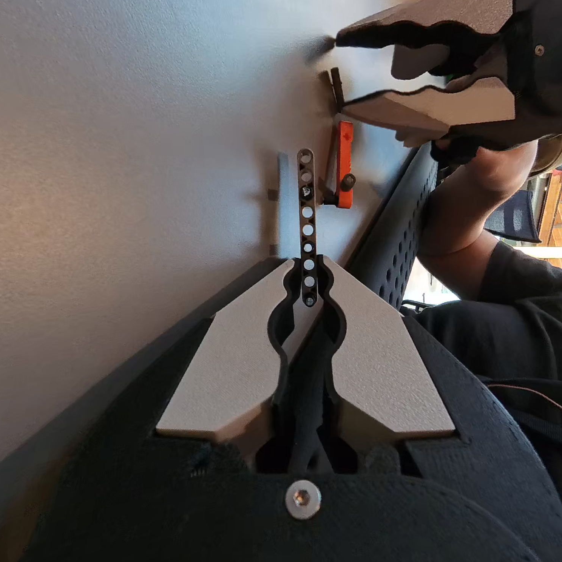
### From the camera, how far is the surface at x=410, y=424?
6.2 centimetres.

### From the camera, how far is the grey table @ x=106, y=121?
8.1 centimetres.

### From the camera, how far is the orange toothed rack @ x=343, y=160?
18.0 centimetres.

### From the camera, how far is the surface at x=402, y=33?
17.4 centimetres.

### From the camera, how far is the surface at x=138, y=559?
4.6 centimetres.

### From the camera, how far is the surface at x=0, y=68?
6.5 centimetres.

